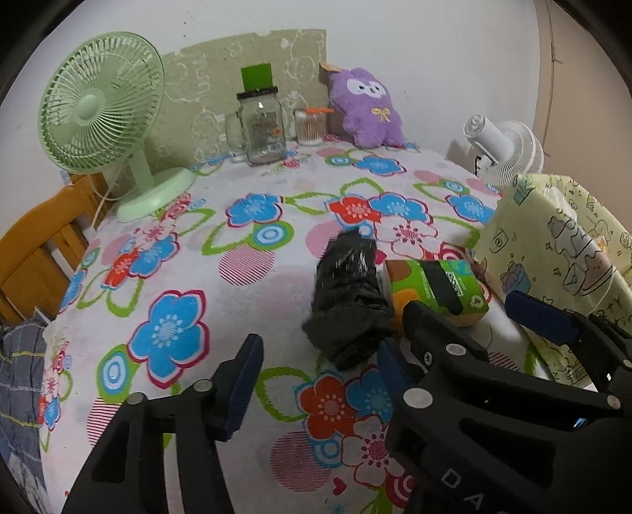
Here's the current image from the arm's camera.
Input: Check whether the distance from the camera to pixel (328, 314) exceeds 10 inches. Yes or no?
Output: no
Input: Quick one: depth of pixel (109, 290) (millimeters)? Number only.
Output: 204
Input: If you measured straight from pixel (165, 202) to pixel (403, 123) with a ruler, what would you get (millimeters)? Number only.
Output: 626
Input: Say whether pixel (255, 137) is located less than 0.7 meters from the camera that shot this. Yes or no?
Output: yes
